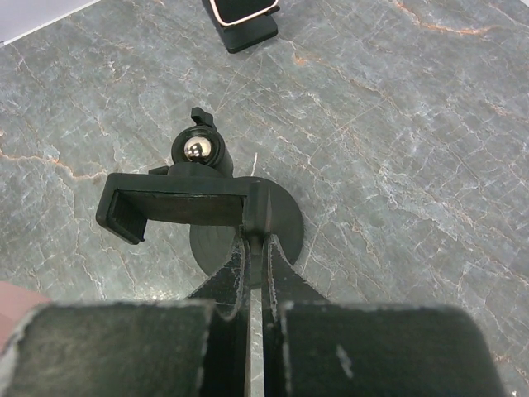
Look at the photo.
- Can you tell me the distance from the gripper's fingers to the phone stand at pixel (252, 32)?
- Something like 34.2 centimeters.
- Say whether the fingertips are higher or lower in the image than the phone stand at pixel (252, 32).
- The fingertips are lower in the image.
